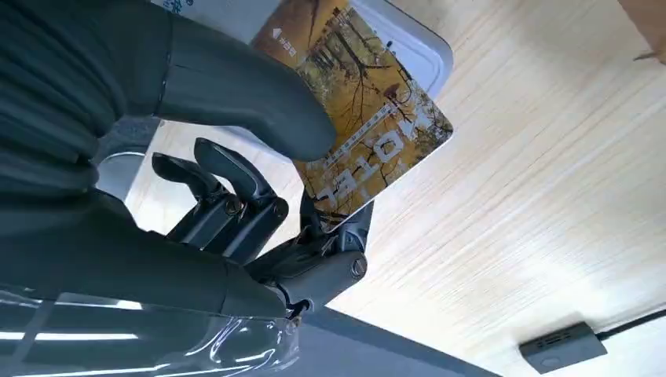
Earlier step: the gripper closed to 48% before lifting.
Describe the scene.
A black robotic hand with jointed fingers is holding a card with a golden tree picture and large white letters. Below it is a pale surface with a wood grain. A small dark device with a cable sits toward the lower right, and a pale, round-cornered object is partly hidden behind the card at the top.
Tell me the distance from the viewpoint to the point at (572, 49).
15.7 cm
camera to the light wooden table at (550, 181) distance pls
20.6 cm
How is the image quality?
The scene is brightly lit but a little soft, with glare on the clear plastic at the lower left.
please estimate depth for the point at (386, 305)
28.5 cm
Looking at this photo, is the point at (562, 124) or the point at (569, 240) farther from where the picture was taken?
the point at (569, 240)
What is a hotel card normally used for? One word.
Unlocking
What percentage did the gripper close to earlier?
48%
